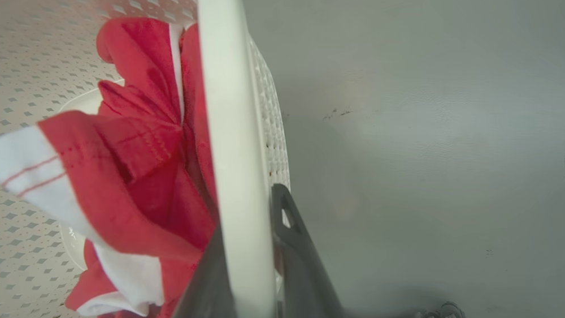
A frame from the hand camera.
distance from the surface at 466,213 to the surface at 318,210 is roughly 17.0 cm
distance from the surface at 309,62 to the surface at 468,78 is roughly 18.2 cm
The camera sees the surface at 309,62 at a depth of 35.2 cm.
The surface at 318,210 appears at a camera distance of 36.1 cm.
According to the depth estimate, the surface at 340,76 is 34.6 cm from the camera.
